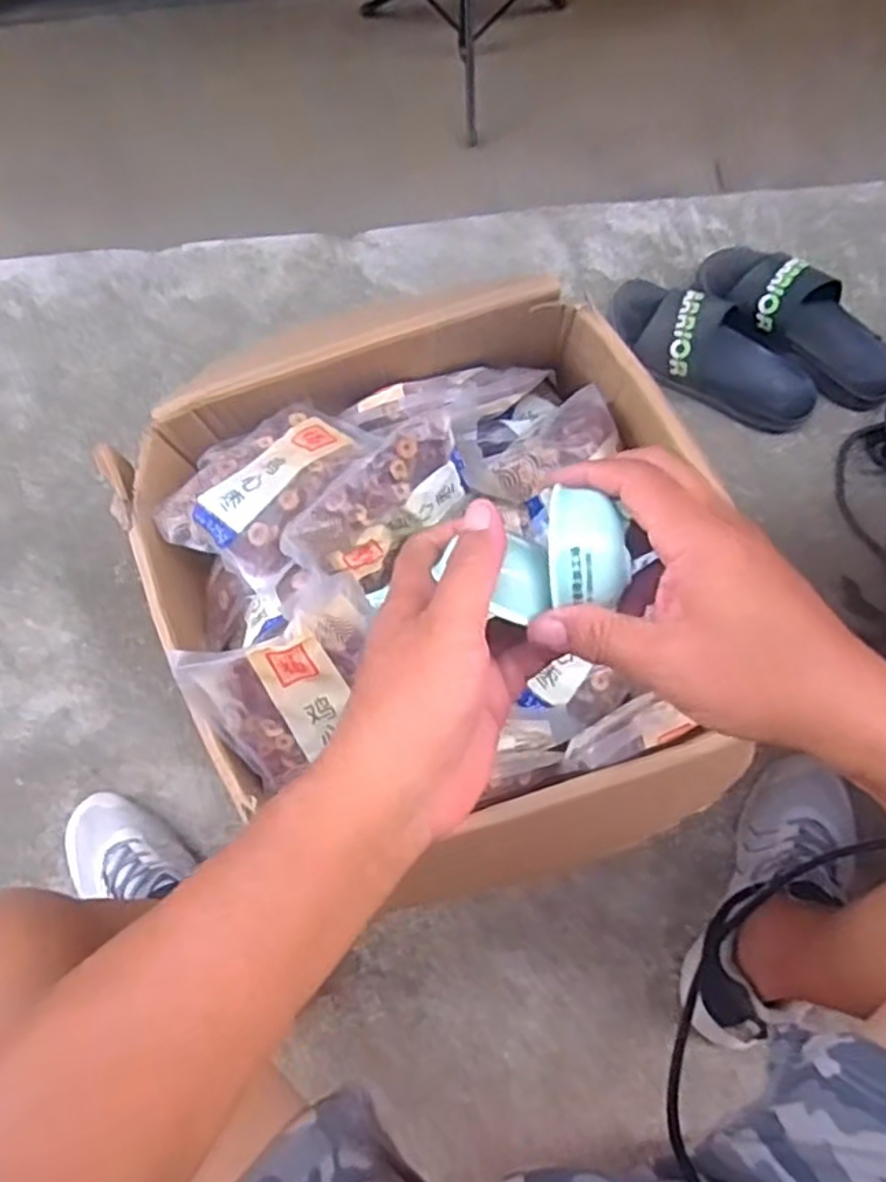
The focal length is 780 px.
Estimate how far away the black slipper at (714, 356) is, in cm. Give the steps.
Edges: (610, 300), (817, 404)
True size parallel to the image plane ≈ 27.7 cm
Size in the image = sqrt((817 - 610)^2 + (404 - 300)^2) = 232 px
Depth = focal length * true size / size in the image = 780 * 27.7 / 232 = 93.1 cm
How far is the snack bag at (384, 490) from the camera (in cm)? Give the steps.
Edges: (301, 566), (449, 423)
True size parallel to the image plane ≈ 15.2 cm
Size in the image = sqrt((449 - 301)^2 + (566 - 423)^2) = 206 px
Depth = focal length * true size / size in the image = 780 * 15.2 / 206 = 57.6 cm
